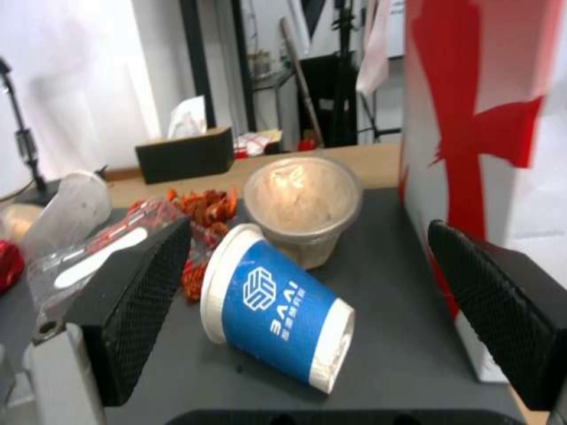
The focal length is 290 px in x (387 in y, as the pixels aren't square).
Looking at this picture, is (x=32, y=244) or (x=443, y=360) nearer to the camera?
(x=443, y=360)

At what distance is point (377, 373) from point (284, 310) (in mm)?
92

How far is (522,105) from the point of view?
0.486ft

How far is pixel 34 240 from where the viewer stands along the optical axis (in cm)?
44.2

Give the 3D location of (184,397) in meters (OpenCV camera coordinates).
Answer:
(-0.093, 0.127, 0.268)

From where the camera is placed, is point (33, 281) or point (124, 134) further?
point (124, 134)

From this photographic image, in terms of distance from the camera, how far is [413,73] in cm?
30.6

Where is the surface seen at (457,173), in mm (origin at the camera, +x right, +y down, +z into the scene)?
(137, -26, 227)

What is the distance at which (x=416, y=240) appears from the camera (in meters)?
0.379

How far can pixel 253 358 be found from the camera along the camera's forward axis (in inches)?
10.95

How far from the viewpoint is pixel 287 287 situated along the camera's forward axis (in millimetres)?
241

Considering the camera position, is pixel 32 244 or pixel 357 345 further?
pixel 32 244

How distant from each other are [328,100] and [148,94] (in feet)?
6.924

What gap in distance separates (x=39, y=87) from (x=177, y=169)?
499mm

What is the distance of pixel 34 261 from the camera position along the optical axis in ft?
1.412

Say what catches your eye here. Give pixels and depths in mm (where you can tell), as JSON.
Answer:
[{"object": "takeout bag", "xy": [491, 117], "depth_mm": 174}, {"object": "beige shallow bowl", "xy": [302, 203]}, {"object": "blue paper cup", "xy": [278, 307], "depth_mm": 234}]

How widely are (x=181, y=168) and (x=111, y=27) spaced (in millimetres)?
340

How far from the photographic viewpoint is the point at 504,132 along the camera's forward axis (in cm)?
16.4
